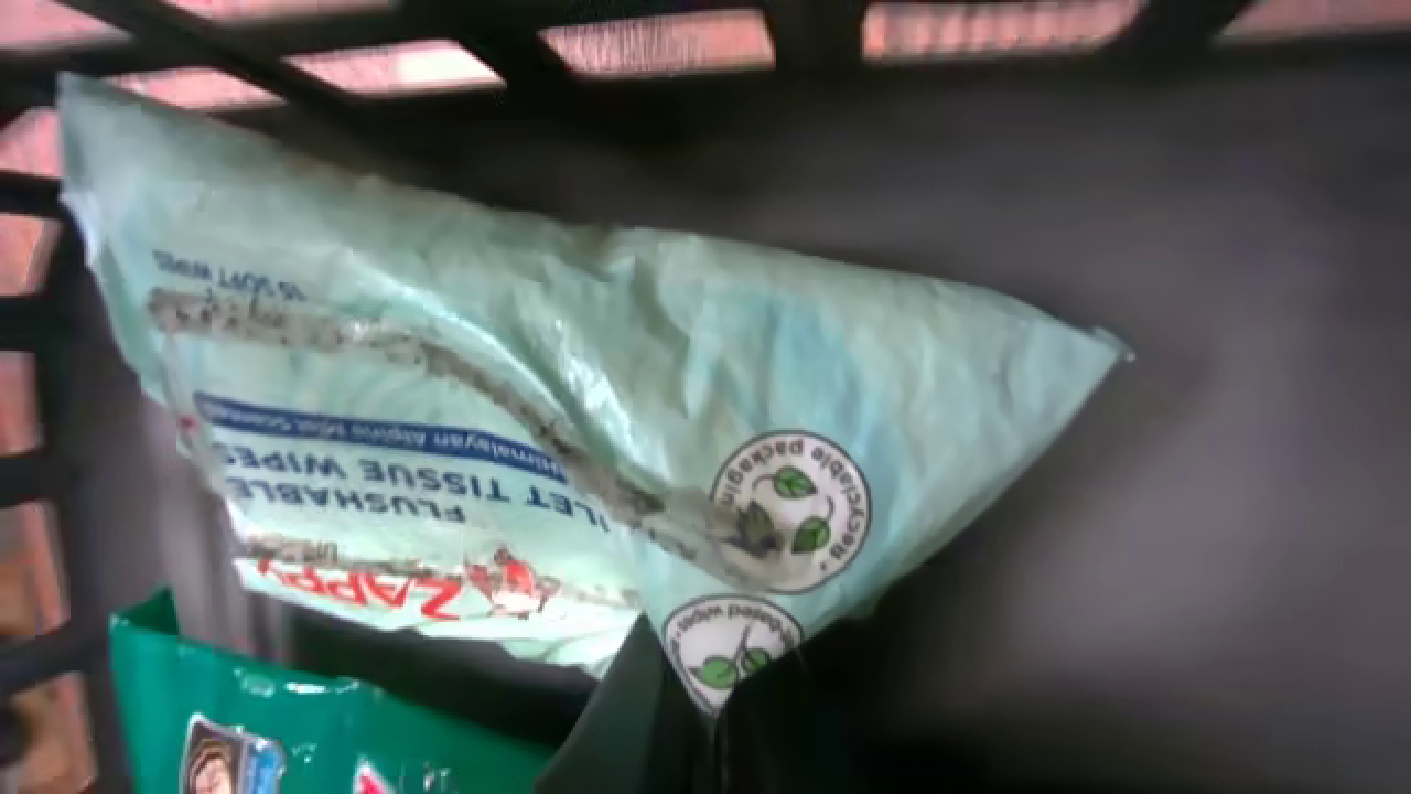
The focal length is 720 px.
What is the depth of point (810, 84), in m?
0.098
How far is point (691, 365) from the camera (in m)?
0.083
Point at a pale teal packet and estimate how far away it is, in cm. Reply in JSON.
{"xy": [834, 395], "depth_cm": 7.9}
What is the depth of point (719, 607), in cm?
7.5
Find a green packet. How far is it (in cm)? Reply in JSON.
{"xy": [261, 728], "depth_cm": 11.2}
